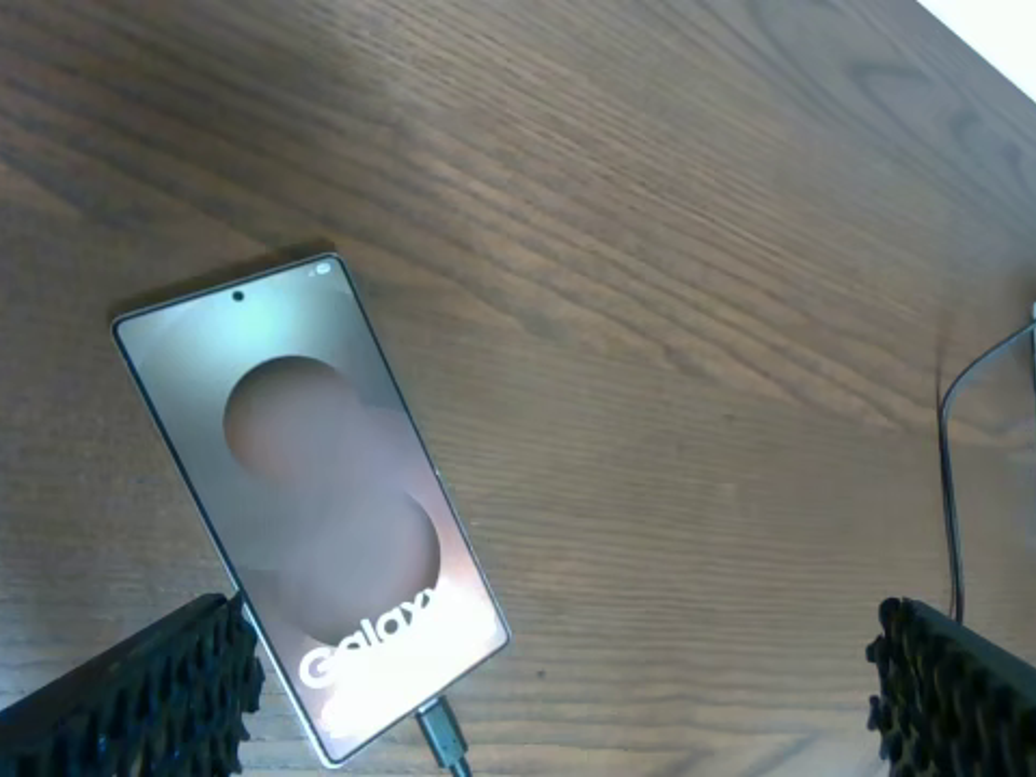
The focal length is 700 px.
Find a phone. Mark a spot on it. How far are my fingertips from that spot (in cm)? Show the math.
Where the fingertips would meet: pixel (574, 638), depth ≈ 9.5 cm
Phone: pixel (257, 365), depth ≈ 23.6 cm
Forward = object depth - fingertip depth = 23.6 - 9.5 = 14.1 cm
Right of the fingertips ≈ -10.8 cm
Down from the fingertips ≈ -4.2 cm
Total distance = sqrt(forward^2 + right^2 + down^2) = sqrt(14.1^2 + (-10.8)^2 + (-4.2)^2) = 18.3 cm
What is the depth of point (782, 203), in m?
0.42
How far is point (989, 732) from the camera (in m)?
0.07
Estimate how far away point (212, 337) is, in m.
0.23
